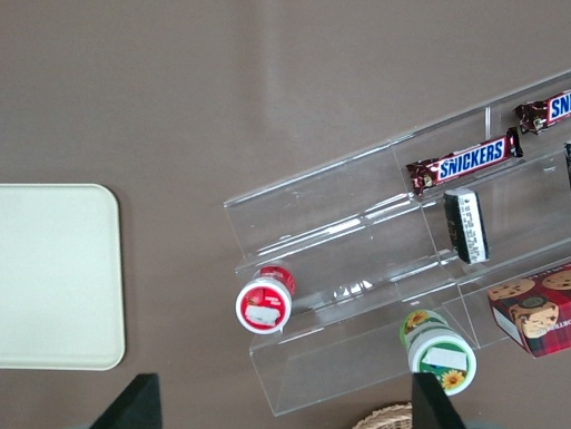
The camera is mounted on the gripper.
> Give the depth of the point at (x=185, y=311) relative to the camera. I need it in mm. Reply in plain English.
Looking through the camera, the point at (x=185, y=311) is about 612 mm away.
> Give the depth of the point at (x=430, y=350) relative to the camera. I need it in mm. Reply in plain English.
Looking through the camera, the point at (x=430, y=350) is about 341 mm away.
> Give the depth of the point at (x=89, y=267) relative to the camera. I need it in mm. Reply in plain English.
Looking through the camera, the point at (x=89, y=267) is about 621 mm away.
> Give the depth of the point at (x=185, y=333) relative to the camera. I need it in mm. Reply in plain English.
Looking through the camera, the point at (x=185, y=333) is about 616 mm away.
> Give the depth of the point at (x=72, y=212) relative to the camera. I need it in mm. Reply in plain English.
Looking through the camera, the point at (x=72, y=212) is about 617 mm away.
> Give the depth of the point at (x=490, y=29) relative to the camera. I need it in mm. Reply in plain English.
Looking through the camera, the point at (x=490, y=29) is about 536 mm away.
